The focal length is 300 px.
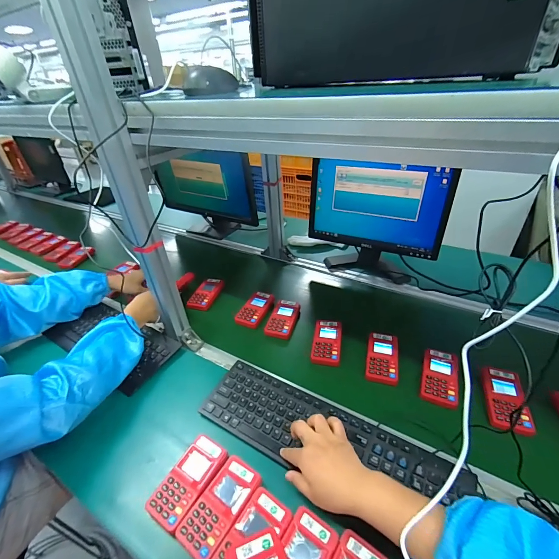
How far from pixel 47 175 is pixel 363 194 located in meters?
1.834

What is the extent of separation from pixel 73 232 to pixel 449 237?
2.196 m

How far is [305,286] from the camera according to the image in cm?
91.9

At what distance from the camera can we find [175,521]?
40.8 centimetres

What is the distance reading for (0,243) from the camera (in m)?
1.189

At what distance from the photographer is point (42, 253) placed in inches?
42.89

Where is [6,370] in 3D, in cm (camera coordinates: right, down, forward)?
(-55.2, 18.4, 60.3)

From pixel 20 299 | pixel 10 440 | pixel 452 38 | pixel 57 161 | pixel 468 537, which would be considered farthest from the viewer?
pixel 57 161

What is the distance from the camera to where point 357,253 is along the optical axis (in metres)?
0.943

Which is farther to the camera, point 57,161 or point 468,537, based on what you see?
point 57,161

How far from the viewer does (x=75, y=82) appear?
1.361 feet

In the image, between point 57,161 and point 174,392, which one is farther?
point 57,161

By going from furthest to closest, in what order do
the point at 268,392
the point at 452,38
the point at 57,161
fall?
1. the point at 57,161
2. the point at 268,392
3. the point at 452,38

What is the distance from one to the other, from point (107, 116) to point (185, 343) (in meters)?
0.460

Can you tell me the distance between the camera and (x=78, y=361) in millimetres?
514

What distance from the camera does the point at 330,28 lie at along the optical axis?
1.399 ft

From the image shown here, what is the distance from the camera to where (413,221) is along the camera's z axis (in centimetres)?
78.1

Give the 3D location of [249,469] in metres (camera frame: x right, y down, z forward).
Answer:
(-0.046, 0.287, 0.449)

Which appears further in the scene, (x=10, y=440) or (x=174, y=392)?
(x=174, y=392)

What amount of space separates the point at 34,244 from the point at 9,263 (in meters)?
0.139

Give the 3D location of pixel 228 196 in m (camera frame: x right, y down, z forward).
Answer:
(-0.179, -0.295, 1.056)

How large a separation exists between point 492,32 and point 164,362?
724 mm

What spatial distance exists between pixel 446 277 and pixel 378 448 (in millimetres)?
482
